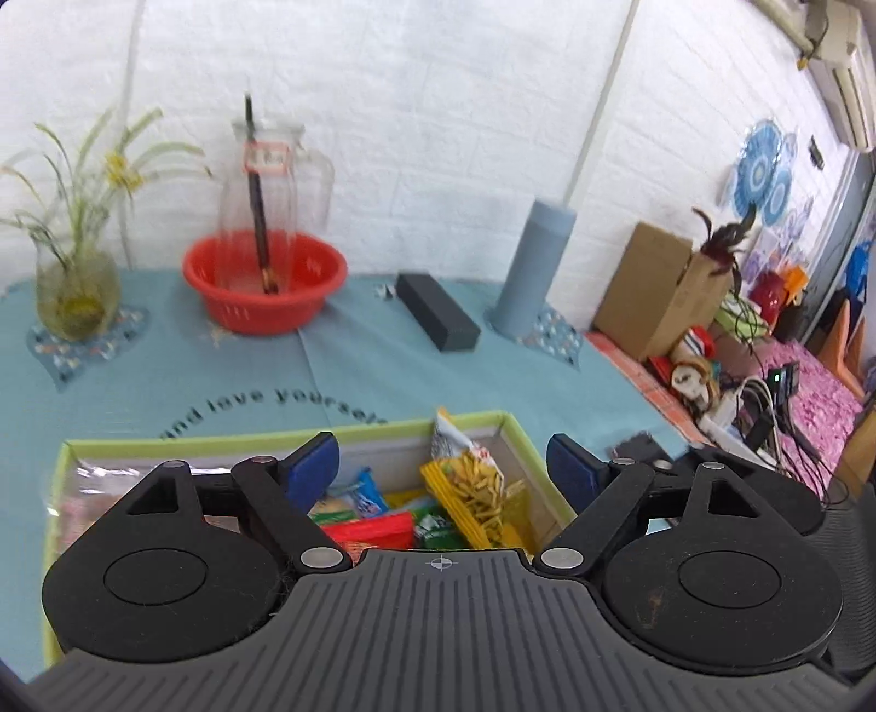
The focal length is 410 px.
**Question:** How much jaw opening does the grey cylinder require (millimeters)?
**Answer:** 58

**Question:** How much distance lies between the grey cylinder at (542, 243) and the green-rimmed cardboard box at (393, 451), point to point (millimeters)?
**Answer:** 341

**Question:** Please tell me the depth of the green-rimmed cardboard box as seen from the camera. Answer in millimeters.
**Answer:** 240

